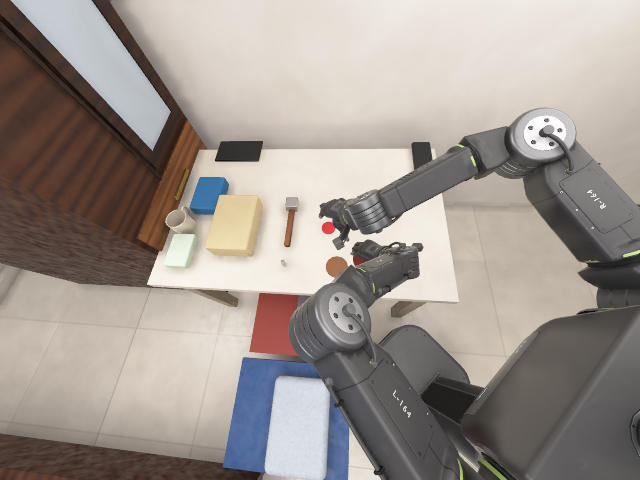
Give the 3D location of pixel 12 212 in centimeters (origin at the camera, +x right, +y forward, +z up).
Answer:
(-98.0, 77.5, 8.8)

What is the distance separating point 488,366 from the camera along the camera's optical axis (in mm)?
1432

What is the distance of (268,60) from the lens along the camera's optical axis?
102.8cm

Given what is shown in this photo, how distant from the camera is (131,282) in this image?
1675mm

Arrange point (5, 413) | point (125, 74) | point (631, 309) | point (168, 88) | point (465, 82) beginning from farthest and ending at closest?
1. point (5, 413)
2. point (168, 88)
3. point (465, 82)
4. point (125, 74)
5. point (631, 309)

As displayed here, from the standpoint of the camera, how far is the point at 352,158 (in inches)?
47.90

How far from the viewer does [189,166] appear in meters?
1.251

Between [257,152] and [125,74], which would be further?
[257,152]

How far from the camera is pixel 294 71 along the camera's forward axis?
1.061 m

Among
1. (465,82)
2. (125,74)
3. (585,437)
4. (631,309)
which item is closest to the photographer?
(585,437)

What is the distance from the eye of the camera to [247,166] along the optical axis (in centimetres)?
125.0

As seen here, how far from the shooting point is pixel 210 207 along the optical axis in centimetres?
108.8

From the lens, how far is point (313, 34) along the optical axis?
3.055 feet

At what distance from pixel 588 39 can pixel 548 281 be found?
4.408 ft

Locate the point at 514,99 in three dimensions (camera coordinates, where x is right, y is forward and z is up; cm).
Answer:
(88.3, 110.3, 63.8)

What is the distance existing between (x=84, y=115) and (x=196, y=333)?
135.5 centimetres

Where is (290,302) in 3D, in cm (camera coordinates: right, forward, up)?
(-14.6, 120.2, -30.9)

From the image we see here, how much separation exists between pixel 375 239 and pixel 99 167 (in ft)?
3.354

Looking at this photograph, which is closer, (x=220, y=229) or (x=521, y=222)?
(x=220, y=229)

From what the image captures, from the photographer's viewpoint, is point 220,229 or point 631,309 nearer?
point 631,309

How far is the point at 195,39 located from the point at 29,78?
0.579 m

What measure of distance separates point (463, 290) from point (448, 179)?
1.472 m

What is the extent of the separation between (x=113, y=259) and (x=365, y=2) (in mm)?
1518
